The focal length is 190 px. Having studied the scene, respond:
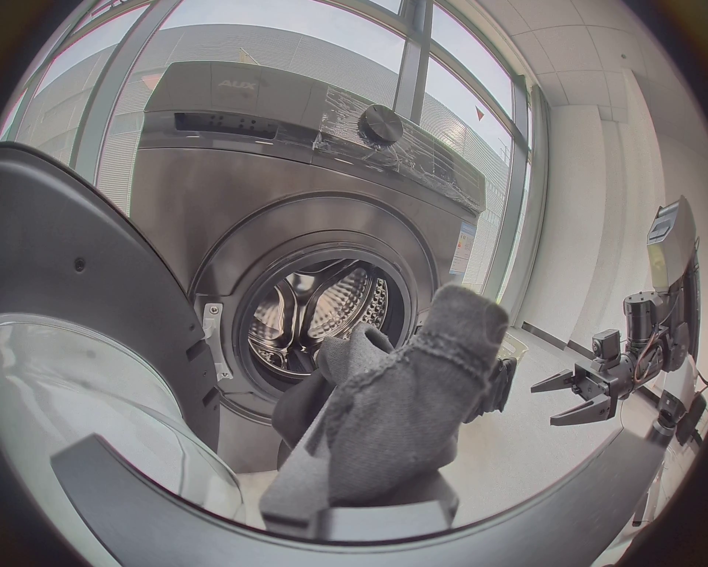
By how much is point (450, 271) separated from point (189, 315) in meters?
0.440

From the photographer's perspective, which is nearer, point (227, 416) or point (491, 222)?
point (227, 416)

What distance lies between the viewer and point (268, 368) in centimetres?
34.5

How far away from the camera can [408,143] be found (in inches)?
9.60

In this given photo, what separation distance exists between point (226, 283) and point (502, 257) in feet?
7.272

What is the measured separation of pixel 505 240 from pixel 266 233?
2173 millimetres

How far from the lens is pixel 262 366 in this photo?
1.085 feet

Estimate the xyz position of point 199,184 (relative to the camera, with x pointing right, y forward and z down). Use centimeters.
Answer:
(-17.1, 16.1, -10.8)

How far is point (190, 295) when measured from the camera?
19.4cm

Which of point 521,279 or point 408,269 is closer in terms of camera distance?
point 408,269

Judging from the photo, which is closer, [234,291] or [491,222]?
[234,291]

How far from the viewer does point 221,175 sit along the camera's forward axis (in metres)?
0.167

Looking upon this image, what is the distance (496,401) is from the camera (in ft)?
1.653

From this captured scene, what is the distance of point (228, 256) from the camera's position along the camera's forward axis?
0.206 metres

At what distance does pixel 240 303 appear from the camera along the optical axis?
0.758 ft

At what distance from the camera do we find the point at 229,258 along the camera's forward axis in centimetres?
20.8

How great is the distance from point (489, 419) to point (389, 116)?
112.2 centimetres

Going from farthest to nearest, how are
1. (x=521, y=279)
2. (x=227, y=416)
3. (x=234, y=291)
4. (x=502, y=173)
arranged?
(x=521, y=279), (x=502, y=173), (x=227, y=416), (x=234, y=291)

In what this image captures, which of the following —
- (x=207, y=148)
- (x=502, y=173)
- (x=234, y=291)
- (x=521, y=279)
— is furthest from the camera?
(x=521, y=279)

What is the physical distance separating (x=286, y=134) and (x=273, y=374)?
0.399 metres

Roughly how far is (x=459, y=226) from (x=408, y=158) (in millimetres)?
182

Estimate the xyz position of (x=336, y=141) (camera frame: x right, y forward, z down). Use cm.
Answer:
(-2.2, 20.0, -17.2)

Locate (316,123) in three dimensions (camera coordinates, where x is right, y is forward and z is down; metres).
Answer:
(-0.044, 0.182, -0.187)
